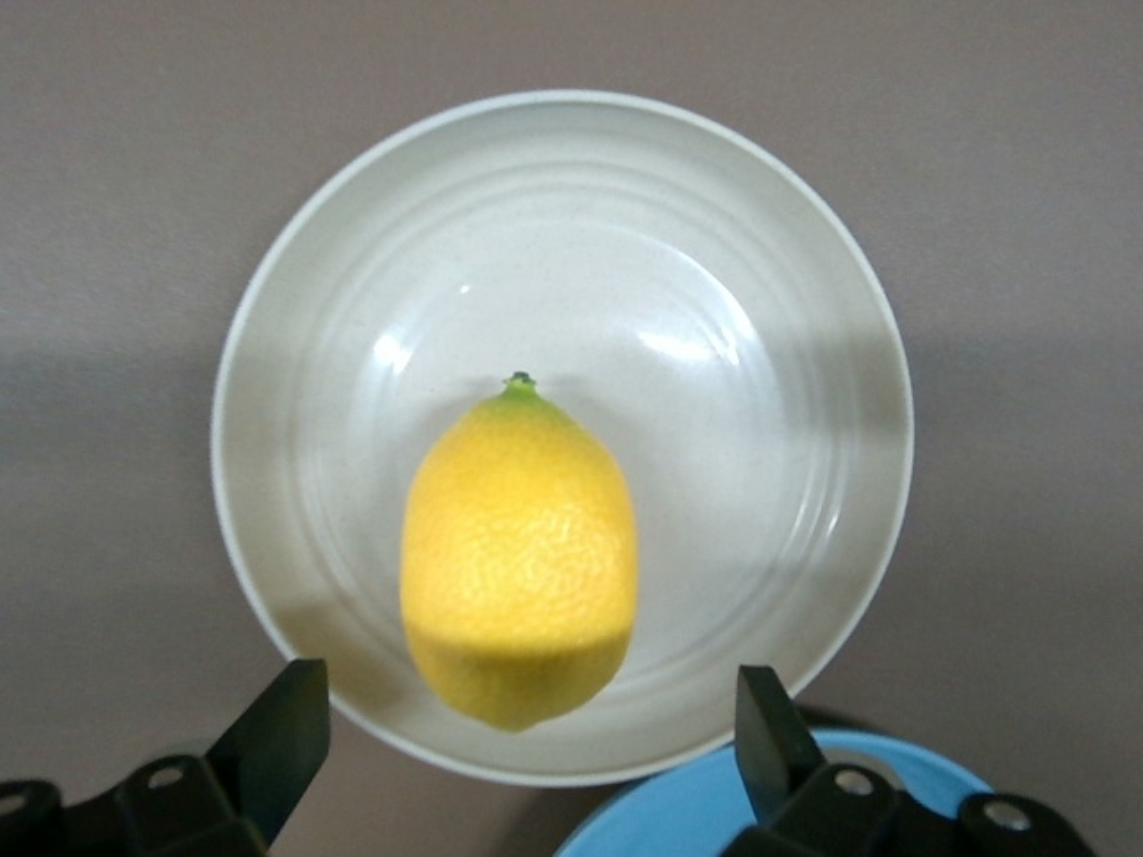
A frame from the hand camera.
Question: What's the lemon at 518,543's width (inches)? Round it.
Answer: 2 in.

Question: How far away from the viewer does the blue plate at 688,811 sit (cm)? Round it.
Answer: 23 cm.

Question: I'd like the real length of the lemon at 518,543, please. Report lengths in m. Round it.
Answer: 0.09 m.

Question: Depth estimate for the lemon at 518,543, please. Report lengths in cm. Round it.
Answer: 16 cm.

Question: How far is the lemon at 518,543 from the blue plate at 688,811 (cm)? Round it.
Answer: 14 cm.

